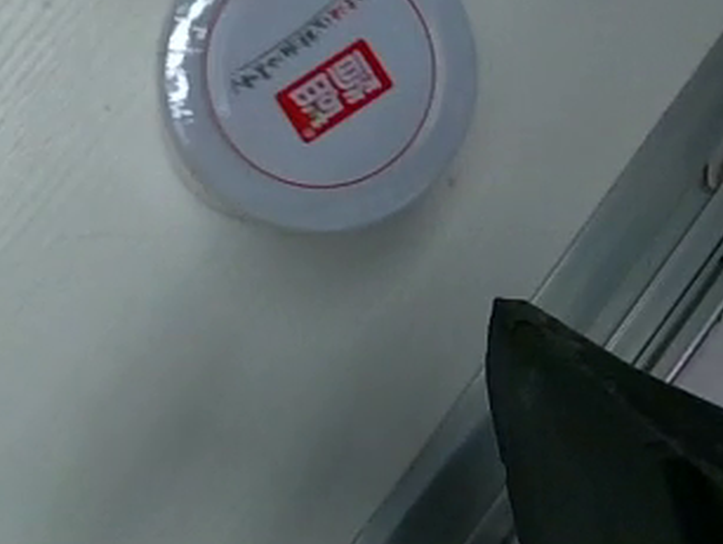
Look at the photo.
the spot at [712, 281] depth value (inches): 11.7
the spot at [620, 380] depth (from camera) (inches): 4.3
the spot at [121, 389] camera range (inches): 10.3
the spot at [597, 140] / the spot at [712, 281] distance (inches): 2.2
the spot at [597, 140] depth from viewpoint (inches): 11.3
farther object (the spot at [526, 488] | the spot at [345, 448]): spot at [345, 448]
